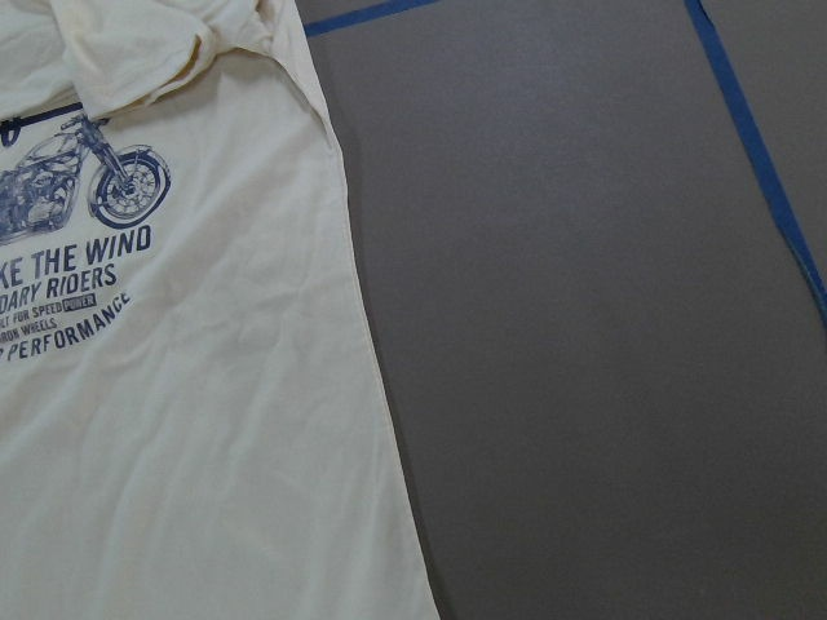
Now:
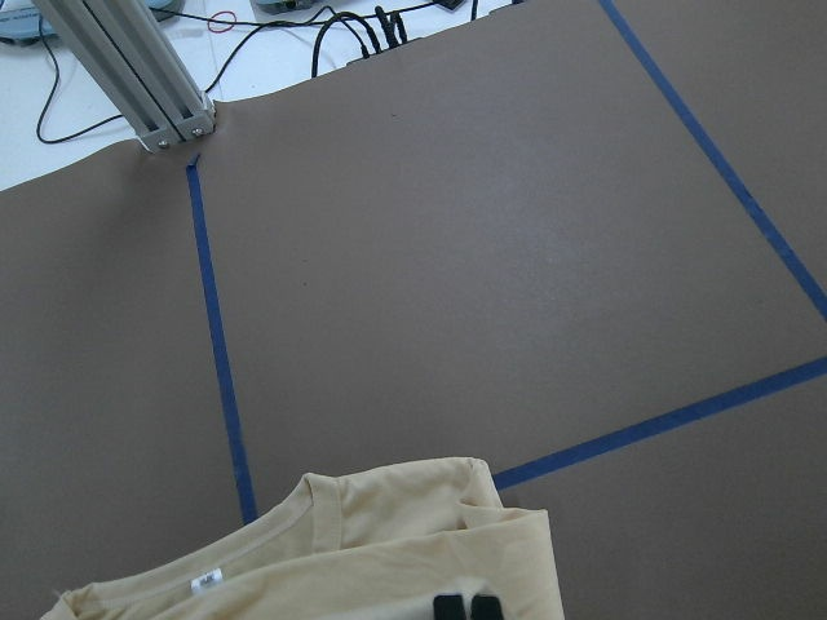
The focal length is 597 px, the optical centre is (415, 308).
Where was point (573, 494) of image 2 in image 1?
[347, 47]
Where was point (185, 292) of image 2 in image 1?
out of view
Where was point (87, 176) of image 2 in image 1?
out of view
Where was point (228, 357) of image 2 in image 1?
out of view
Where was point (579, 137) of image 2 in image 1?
out of view
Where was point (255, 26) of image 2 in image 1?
out of view
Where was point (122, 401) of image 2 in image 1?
out of view
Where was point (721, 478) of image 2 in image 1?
[491, 36]
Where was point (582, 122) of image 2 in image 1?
out of view
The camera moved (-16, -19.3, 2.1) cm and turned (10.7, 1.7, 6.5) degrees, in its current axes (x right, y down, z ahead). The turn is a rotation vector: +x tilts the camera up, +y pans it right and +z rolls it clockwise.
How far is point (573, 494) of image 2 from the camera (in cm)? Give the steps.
Same point in image 1: (347, 47)
Lens distortion: small
Without the rotation = (347, 47) rotated by (-10.7, -1.7, -6.5) degrees = (312, 180)
Shift in y = 180 - 494 = -314 px
Pixels from centre = 180 - 308 = -128 px
Depth = (focal length · move down - pixels from centre · move ahead) / shift = (597 · (-19.3) - (-128) · 2.1) / (-314) = (-11522.1 - (-268.8)) / (-314) = -11253.3 / (-314) = 35.8 cm
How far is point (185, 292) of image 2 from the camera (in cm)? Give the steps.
Same point in image 1: out of view, so can't triangulate
Depth by eye ≈ 47.4 cm
